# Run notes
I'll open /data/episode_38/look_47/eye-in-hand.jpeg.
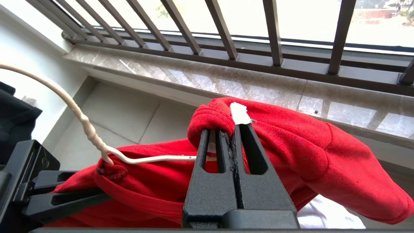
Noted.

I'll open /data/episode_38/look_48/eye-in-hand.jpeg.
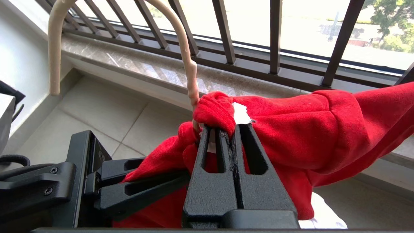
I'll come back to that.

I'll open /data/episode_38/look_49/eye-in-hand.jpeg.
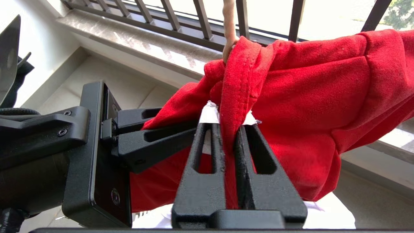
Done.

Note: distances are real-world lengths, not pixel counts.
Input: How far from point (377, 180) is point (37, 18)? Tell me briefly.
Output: Looks like 159.7 cm.
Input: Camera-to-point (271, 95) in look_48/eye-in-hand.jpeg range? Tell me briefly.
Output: 59.5 cm, roughly.
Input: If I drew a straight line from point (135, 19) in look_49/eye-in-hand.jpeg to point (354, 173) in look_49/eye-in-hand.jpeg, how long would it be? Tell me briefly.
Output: About 93.5 cm, straight-line.
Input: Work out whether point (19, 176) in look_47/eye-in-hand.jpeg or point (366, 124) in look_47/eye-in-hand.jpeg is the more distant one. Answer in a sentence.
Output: Point (366, 124) in look_47/eye-in-hand.jpeg is farther.
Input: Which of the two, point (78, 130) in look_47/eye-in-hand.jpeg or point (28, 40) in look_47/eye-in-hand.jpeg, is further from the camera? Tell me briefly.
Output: Probably point (78, 130) in look_47/eye-in-hand.jpeg.
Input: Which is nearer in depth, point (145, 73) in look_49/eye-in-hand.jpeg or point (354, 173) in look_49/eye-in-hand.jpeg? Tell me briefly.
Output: Closer: point (354, 173) in look_49/eye-in-hand.jpeg
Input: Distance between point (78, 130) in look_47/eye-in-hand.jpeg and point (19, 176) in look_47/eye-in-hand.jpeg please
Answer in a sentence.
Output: It's about 126.7 cm.
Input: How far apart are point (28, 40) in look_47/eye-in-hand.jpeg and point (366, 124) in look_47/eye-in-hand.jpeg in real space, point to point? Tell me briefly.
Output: About 146.7 cm, straight-line.
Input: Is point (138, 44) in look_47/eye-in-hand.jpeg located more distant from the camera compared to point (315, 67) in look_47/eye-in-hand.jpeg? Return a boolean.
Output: true
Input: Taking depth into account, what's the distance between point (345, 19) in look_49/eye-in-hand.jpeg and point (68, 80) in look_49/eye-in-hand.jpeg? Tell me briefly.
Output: Estimated: 139.5 cm.
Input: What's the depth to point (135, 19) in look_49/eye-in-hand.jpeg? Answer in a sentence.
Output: It's 76.9 cm away.
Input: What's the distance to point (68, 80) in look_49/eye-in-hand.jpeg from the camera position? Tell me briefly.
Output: Around 125.6 cm.
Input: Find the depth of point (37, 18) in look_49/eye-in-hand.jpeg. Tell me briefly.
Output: Close to 105.0 cm.
